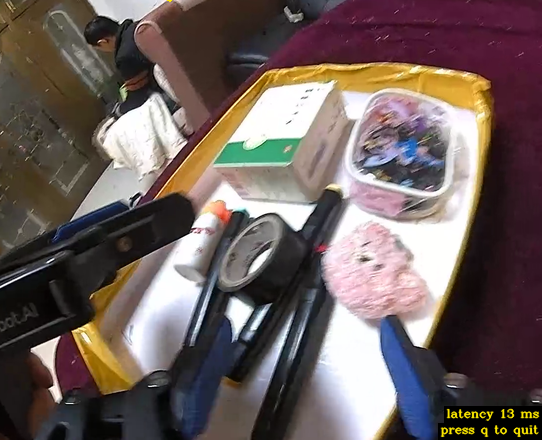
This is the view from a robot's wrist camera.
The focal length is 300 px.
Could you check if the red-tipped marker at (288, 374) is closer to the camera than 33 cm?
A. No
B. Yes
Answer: B.
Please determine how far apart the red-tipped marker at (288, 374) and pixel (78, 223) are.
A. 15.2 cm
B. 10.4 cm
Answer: A.
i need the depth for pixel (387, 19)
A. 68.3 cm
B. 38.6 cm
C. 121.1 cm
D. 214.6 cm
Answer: B.
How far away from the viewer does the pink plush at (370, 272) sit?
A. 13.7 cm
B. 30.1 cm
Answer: A.
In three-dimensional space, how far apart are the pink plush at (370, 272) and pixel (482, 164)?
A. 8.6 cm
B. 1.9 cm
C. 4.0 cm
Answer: A.
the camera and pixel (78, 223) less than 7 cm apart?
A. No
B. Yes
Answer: A.
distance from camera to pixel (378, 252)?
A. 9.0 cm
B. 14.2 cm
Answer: B.
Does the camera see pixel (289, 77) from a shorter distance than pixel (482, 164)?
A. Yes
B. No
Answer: B.
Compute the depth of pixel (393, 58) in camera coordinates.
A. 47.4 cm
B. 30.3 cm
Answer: B.
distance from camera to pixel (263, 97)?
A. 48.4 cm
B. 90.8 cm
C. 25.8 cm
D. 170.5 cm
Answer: C.
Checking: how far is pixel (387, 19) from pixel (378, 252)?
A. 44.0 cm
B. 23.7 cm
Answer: A.
